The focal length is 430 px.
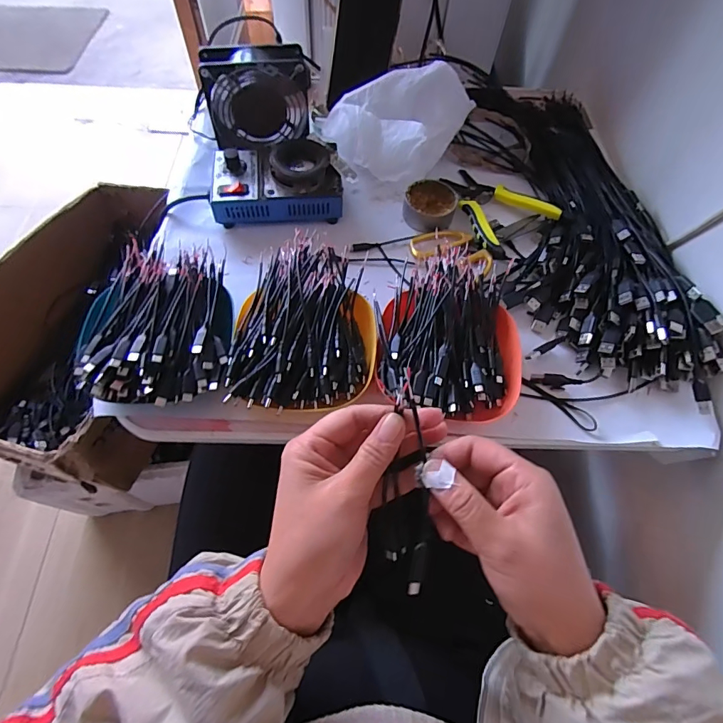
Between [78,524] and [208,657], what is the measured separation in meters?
0.763

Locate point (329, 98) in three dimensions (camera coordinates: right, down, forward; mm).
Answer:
(-44, -356, 586)

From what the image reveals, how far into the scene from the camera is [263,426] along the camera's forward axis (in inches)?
15.70

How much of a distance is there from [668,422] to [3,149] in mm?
1822

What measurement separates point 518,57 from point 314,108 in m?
0.670

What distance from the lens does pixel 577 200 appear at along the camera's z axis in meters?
0.533

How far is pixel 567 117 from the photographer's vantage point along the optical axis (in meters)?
0.612

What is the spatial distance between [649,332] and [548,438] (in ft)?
0.493

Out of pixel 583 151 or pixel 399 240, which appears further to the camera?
pixel 583 151

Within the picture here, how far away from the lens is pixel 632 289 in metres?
0.447

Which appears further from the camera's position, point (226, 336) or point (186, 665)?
point (226, 336)

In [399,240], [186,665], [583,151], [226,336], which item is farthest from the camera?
[583,151]

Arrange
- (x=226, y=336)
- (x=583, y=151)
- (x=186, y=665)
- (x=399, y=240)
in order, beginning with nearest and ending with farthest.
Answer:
1. (x=186, y=665)
2. (x=226, y=336)
3. (x=399, y=240)
4. (x=583, y=151)

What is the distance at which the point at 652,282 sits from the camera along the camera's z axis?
45.4 cm

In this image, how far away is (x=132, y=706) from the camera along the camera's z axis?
0.746 feet

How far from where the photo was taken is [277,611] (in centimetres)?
23.3

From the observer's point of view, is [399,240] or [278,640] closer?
[278,640]

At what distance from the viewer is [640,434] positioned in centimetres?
41.1

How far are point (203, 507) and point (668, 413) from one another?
502 millimetres

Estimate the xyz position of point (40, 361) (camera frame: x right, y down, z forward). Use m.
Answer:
(-0.494, 0.001, 0.668)

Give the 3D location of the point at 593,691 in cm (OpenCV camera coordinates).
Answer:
(12.2, 17.3, 22.7)

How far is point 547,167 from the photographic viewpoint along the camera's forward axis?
560 mm

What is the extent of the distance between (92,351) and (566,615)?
40.4 cm
